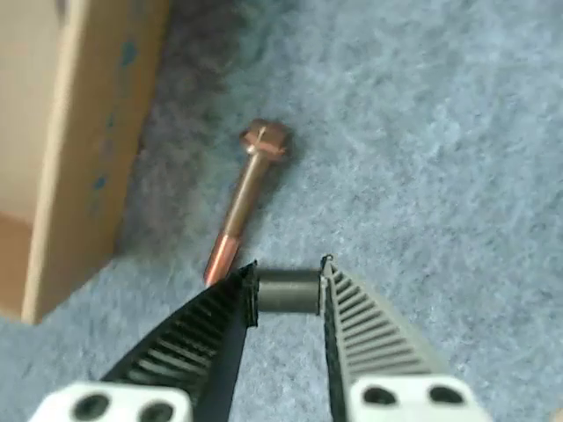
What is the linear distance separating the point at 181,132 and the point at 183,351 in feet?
0.314

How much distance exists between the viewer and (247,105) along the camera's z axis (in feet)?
0.500

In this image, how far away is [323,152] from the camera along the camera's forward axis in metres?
0.153

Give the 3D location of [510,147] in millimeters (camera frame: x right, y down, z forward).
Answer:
(82, -23, 143)

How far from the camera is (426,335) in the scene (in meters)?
0.171

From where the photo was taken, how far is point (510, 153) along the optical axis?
14.3 cm

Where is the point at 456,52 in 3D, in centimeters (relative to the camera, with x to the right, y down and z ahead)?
(6.0, -5.4, 13.6)

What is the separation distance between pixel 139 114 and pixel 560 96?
15.1cm

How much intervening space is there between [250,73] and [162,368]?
10.7 centimetres

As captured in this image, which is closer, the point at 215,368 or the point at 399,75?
the point at 215,368

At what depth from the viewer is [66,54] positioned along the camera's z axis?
0.347 ft

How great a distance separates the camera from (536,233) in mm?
151

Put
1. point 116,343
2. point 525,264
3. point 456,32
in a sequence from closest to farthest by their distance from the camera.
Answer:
1. point 456,32
2. point 525,264
3. point 116,343

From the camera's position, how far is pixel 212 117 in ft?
0.511

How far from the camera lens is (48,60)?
0.157m

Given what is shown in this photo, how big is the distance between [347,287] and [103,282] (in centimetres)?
12.9

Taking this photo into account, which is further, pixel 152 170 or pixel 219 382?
pixel 152 170

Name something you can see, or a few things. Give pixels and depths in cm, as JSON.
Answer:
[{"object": "counter", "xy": [440, 132], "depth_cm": 14.5}, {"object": "sleeve", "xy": [288, 294], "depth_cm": 11.5}, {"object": "cardboard box", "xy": [80, 132], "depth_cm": 12.0}]
